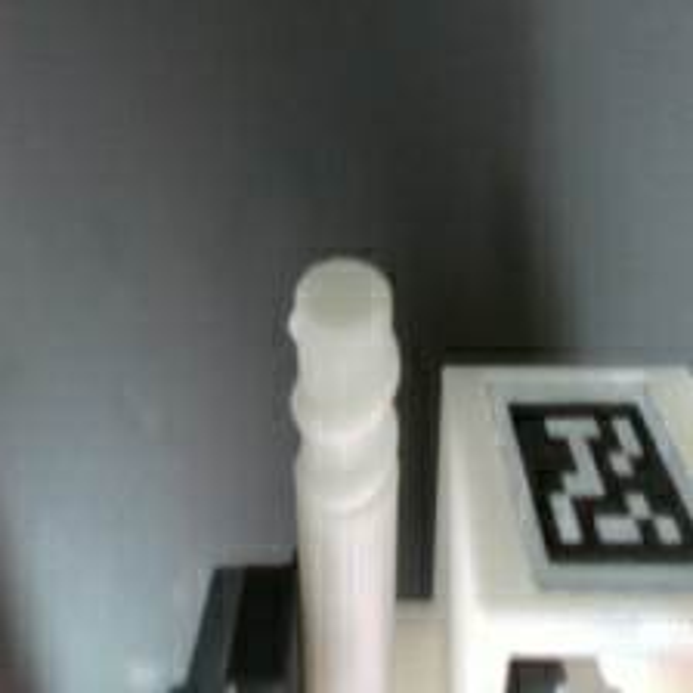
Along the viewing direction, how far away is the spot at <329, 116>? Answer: 4.2 inches
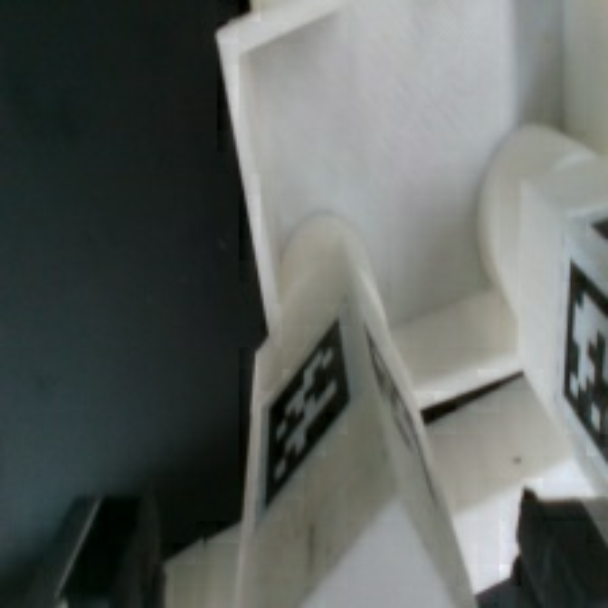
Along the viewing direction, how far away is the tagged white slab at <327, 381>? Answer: 3.4 inches
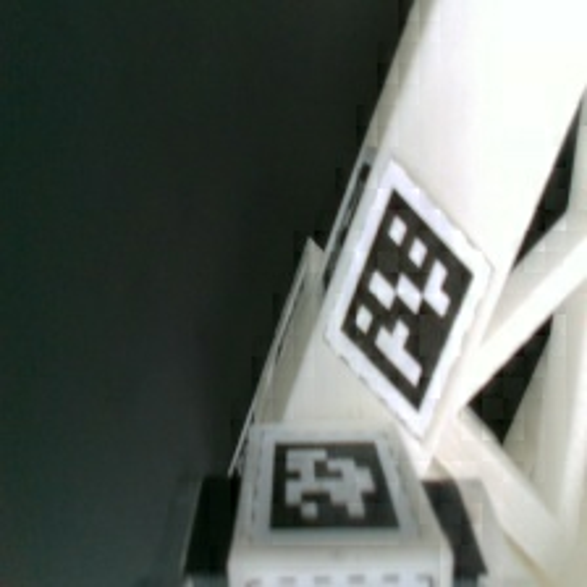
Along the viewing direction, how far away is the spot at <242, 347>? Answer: 8.3 inches
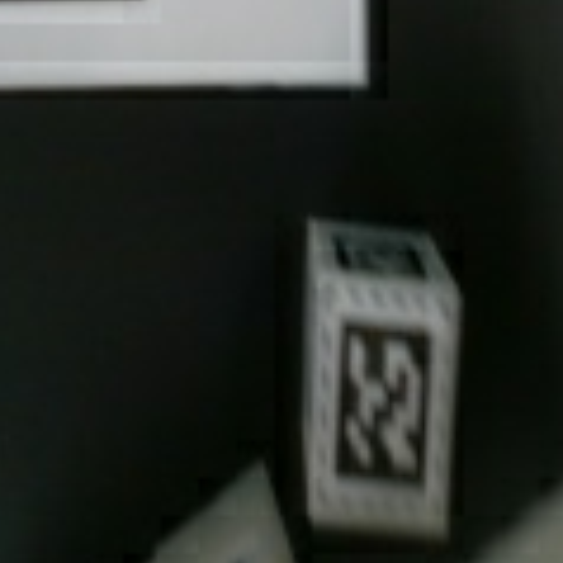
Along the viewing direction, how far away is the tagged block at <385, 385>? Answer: 6.2 inches
